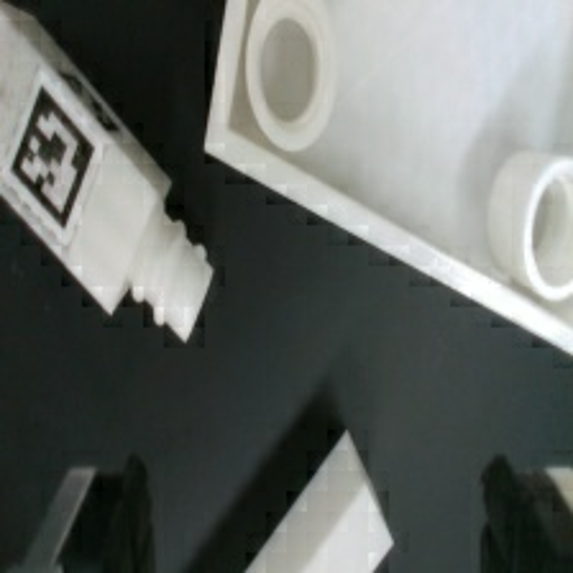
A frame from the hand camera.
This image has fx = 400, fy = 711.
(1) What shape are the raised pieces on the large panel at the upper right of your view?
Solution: They are round, hollow rings, like short tubes.
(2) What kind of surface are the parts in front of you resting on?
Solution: They are resting on a plain, dark, smooth surface.
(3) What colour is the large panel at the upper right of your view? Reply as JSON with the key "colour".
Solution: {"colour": "white"}
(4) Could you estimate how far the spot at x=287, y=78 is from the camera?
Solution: The depth of the spot at x=287, y=78 is 16.7 cm.
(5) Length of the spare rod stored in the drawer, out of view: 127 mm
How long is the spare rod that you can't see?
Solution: The spare rod is 127 mm long.
